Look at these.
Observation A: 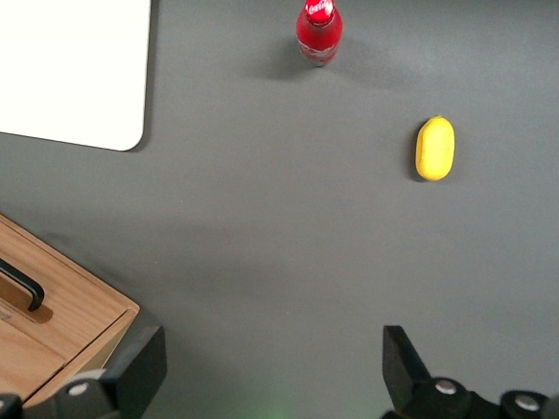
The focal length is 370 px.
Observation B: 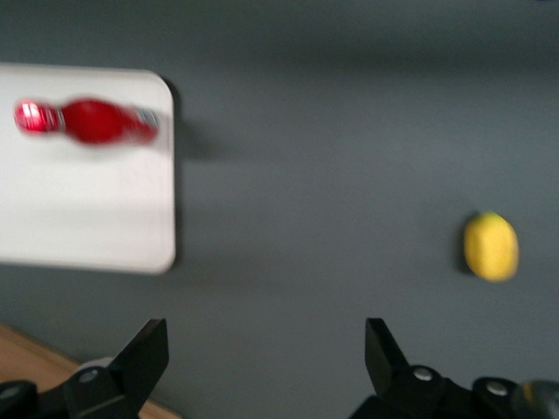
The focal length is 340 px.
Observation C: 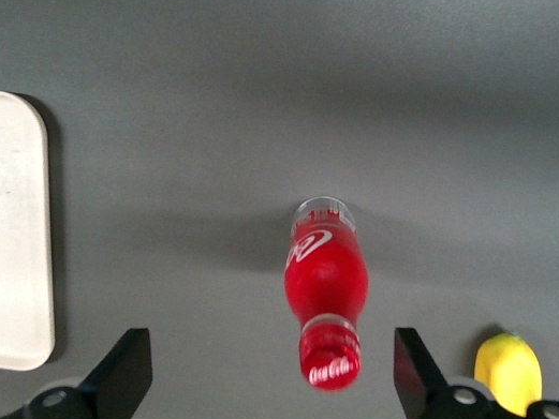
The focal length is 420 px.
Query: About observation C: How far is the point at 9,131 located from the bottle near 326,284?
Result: 30.1 centimeters
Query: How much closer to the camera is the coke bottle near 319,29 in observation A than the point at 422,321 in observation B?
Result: 11.8 centimeters
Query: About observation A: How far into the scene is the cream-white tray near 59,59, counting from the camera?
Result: 54.1 centimeters
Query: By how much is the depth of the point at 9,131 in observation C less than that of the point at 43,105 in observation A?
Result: 21.1 centimeters
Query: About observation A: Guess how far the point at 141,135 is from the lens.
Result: 55.5 centimeters
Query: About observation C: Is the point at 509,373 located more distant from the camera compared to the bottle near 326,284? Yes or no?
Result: Yes
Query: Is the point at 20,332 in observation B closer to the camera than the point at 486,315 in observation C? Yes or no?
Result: No
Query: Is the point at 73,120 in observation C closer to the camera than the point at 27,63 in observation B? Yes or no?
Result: Yes
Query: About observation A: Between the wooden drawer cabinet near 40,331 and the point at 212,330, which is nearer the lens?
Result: The wooden drawer cabinet near 40,331
